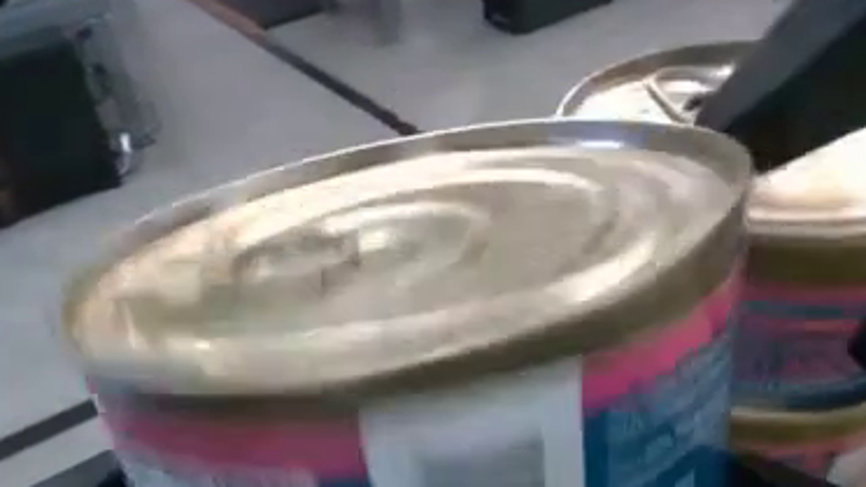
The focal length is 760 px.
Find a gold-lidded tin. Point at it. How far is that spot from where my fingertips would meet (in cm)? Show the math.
Where the fingertips would meet: pixel (434, 486), depth ≈ 11.0 cm
Gold-lidded tin: pixel (415, 394), depth ≈ 6.8 cm
Forward = object depth − fingertip depth = 6.8 − 11.0 = -4.2 cm
Right of the fingertips ≈ -0.5 cm
Down from the fingertips ≈ -1.5 cm
Total distance = √(forward² + right² + down²) = √((-4.2)² + (-0.5)² + (-1.5)²) = 4.5 cm
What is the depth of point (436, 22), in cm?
336.0
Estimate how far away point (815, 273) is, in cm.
13.2
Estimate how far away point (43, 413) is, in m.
1.801
